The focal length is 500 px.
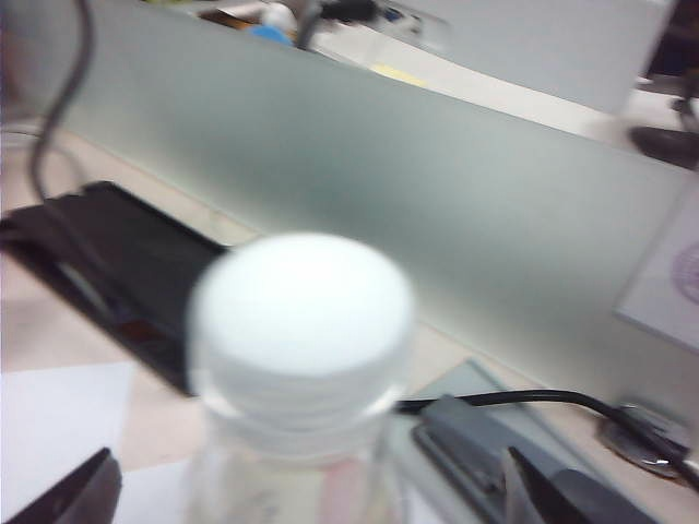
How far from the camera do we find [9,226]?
1.329 ft

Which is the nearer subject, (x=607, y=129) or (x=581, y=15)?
(x=581, y=15)

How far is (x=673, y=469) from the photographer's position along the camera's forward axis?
0.276 meters

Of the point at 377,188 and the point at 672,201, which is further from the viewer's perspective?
the point at 377,188

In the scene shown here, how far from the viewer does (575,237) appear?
260 millimetres

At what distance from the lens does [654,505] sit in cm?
26.3

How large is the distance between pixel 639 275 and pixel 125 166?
1.548 feet

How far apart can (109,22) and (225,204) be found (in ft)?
0.573

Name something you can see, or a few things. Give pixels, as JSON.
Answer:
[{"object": "cap", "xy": [300, 318]}]

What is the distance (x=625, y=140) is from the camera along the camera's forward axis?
0.509 meters

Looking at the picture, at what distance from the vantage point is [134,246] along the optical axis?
15.67 inches

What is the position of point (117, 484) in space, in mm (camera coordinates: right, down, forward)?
(-41, 39, 87)

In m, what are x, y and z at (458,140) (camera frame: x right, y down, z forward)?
(0.057, -0.067, 0.278)

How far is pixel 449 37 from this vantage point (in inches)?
15.59

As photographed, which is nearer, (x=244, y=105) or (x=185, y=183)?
(x=244, y=105)

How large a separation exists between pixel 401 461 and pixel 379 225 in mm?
155

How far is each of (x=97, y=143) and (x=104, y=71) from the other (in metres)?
0.103

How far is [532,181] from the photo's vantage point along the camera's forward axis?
26.1 centimetres
